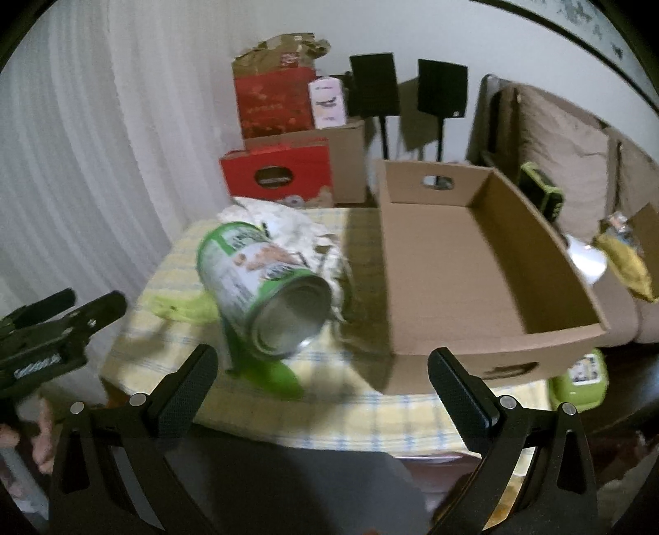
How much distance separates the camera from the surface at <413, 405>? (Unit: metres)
0.200
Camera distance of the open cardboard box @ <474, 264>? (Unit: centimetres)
31.8
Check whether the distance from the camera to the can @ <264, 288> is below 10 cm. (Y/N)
N.
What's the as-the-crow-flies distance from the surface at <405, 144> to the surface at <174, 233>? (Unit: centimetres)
98.1
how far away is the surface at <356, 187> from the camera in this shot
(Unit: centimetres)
77.7
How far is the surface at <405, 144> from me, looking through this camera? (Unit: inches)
38.5
